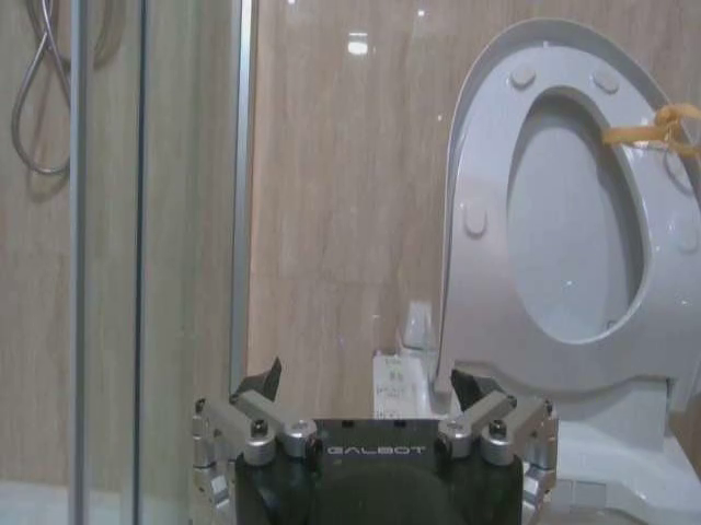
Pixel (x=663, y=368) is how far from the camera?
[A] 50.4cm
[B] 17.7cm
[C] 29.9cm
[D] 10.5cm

[A]

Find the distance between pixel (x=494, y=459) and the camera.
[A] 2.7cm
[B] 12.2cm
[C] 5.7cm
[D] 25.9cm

[B]

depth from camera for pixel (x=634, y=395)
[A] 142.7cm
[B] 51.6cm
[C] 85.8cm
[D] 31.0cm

[B]

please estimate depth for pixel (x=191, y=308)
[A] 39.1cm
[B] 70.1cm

[B]

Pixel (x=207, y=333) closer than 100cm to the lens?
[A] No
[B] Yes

[B]

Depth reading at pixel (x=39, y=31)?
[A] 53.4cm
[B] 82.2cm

[B]

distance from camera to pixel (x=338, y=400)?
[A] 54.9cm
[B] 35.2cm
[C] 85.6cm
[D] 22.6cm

[C]

